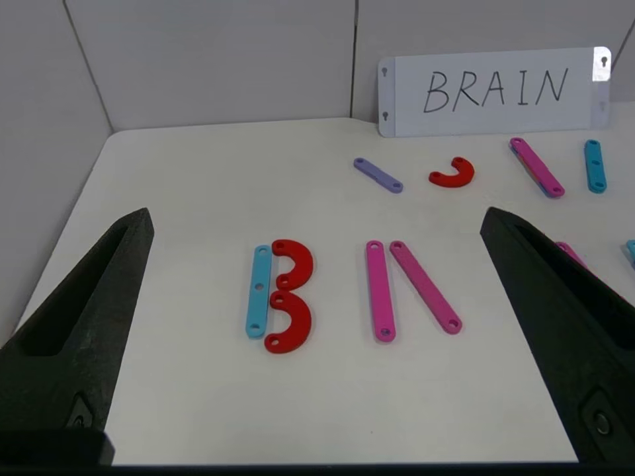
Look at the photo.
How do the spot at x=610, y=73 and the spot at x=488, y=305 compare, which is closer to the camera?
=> The spot at x=488, y=305 is nearer.
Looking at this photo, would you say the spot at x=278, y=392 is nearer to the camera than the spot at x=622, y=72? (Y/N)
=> Y
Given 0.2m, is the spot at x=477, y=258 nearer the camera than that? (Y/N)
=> N
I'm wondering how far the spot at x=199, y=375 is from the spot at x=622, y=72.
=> Somewhere around 0.730m.
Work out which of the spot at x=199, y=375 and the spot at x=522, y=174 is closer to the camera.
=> The spot at x=199, y=375 is nearer the lens.
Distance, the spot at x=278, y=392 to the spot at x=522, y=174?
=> My estimate is 0.427m.
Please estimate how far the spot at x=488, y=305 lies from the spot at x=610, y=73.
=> Straight line: 0.461m.
